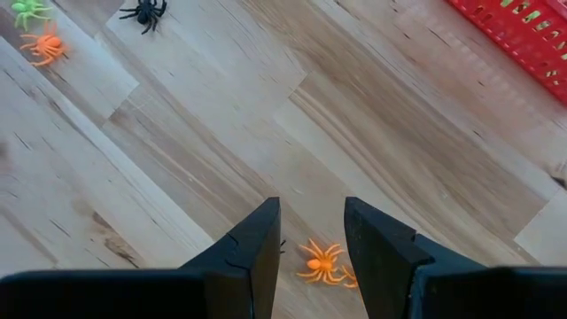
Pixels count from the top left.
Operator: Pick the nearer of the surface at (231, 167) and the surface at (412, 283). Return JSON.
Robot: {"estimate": "surface at (412, 283)"}
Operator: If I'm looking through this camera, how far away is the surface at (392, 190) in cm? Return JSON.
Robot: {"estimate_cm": 18.9}
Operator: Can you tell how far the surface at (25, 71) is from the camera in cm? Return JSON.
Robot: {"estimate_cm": 21.1}
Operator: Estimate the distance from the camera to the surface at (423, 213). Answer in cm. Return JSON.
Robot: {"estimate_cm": 18.7}
